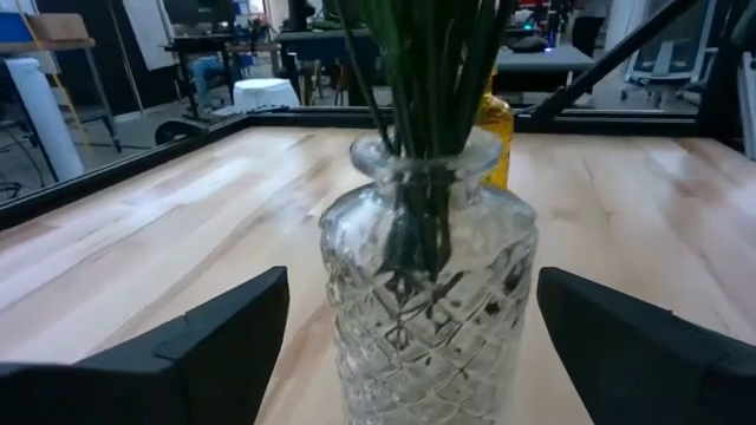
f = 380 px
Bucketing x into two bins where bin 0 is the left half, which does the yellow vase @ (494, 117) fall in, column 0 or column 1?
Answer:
column 1
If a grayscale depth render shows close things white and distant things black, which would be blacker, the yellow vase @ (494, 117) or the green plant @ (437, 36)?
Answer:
the yellow vase
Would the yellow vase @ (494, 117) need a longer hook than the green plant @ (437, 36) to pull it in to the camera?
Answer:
yes
